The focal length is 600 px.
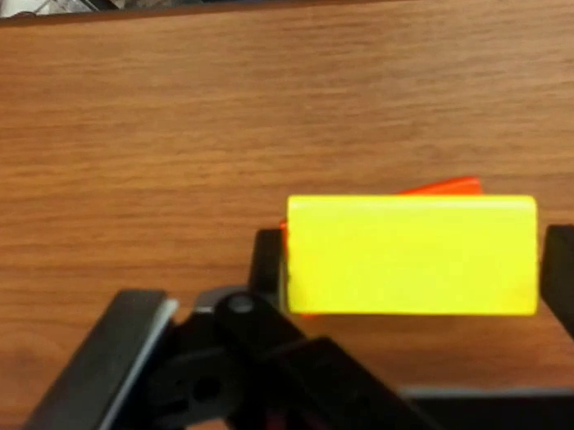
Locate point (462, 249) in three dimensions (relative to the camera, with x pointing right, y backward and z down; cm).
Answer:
(4.7, -15.9, 0.9)

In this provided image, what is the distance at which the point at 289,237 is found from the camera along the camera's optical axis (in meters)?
0.17

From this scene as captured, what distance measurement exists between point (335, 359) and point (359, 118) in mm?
128

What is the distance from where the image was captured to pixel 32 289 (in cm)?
22.1

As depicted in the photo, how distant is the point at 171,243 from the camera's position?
0.21 metres

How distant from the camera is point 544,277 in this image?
0.16m

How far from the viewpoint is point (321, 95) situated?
21.0 cm

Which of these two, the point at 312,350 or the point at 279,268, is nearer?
the point at 312,350

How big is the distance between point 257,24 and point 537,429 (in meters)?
0.17

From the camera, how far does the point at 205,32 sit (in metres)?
0.21

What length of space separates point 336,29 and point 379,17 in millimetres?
16

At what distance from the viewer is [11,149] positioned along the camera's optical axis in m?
0.22

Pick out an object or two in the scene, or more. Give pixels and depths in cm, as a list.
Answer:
- yellow block (412, 255): 16.1 cm

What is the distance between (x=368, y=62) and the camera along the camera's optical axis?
0.682 feet

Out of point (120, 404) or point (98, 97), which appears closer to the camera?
point (120, 404)

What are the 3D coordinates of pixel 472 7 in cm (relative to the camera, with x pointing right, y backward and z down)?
(6.5, -20.4, -7.3)

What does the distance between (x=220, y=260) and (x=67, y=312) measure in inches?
2.27

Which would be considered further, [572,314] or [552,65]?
[552,65]
